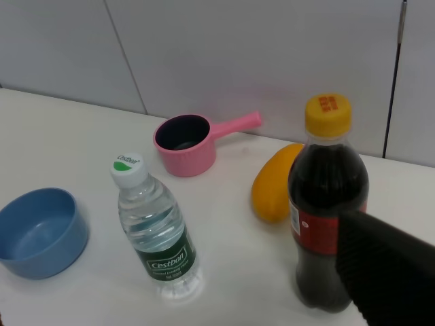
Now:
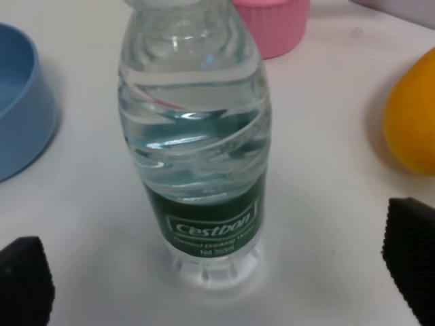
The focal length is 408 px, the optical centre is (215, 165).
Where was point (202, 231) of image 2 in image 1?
[163, 265]
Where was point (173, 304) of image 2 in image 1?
[161, 309]
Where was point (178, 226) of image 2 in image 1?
[152, 265]
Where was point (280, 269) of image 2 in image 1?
[209, 282]
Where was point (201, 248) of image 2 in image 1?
[166, 275]
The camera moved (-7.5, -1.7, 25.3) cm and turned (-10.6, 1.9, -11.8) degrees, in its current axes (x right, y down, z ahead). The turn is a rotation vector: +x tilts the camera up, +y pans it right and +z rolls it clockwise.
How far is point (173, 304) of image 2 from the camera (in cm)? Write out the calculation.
Match in image 1: (161, 309)
Lens distortion: small
Corrected for the turn = (161, 309) rotated by (10.6, -1.9, 11.8) degrees = (130, 215)
Parallax in y = 215 - 304 = -89 px
Pixels from centre = 215 - 165 = 50 px
Depth = (focal length * move down - pixels from centre * move ahead) / parallax = (408 * (-1.7) - 50 * 25.3) / (-89) = (-693.6 - 1265) / (-89) = -1958.6 / (-89) = 22.0 cm
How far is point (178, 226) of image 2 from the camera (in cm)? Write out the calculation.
Match in image 1: (152, 265)
Lens distortion: small
Corrected for the turn = (152, 265) rotated by (10.6, -1.9, 11.8) degrees = (129, 173)
Parallax in y = 173 - 226 = -53 px
Pixels from centre = 173 - 165 = 8 px
Depth = (focal length * move down - pixels from centre * move ahead) / parallax = (408 * (-1.7) - 8 * 25.3) / (-53) = (-693.6 - 202.4) / (-53) = -896 / (-53) = 16.9 cm
